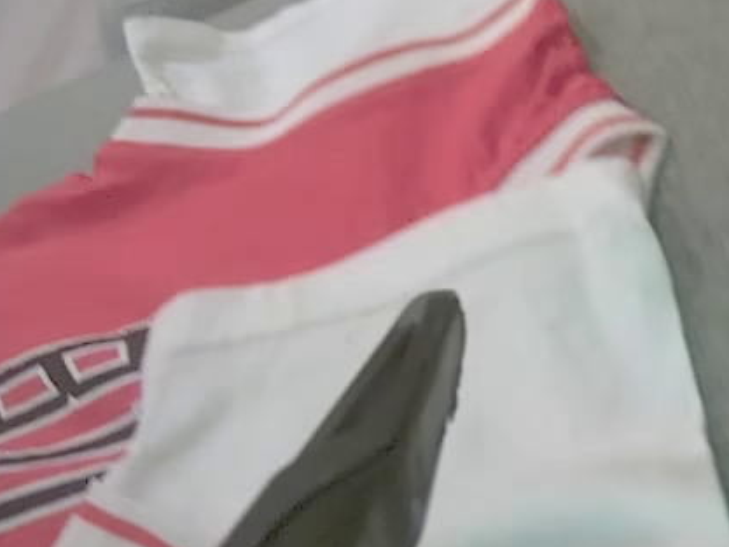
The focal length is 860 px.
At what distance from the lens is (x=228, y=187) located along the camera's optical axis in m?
0.287

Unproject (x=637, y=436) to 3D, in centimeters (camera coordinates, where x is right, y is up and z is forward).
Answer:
(5.2, -3.2, 16.2)

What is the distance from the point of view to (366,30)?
0.973 ft

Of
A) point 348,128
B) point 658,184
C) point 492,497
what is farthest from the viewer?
point 348,128

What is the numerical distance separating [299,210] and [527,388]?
0.102 meters

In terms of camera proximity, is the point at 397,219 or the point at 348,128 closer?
the point at 397,219

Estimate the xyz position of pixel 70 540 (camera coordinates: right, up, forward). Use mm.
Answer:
(-62, -59, 217)

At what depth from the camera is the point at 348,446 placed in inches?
3.45

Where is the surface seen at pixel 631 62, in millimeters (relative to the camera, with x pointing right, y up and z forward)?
(74, 61, 236)

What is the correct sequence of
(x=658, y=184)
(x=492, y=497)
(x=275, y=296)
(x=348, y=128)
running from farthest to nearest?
(x=348, y=128)
(x=275, y=296)
(x=658, y=184)
(x=492, y=497)

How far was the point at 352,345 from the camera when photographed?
0.215 metres

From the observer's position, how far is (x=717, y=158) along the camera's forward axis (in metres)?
0.198

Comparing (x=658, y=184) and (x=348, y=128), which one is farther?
(x=348, y=128)

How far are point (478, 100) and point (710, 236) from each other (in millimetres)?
85

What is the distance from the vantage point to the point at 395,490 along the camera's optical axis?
0.087 meters

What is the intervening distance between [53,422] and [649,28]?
0.643 feet

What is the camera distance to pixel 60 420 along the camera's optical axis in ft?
0.846

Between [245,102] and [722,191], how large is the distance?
0.569ft

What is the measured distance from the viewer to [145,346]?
25.7 centimetres

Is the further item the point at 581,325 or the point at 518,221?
the point at 518,221

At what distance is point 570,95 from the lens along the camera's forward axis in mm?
227

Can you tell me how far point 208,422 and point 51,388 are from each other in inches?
2.62

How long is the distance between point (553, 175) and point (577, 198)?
0.012m
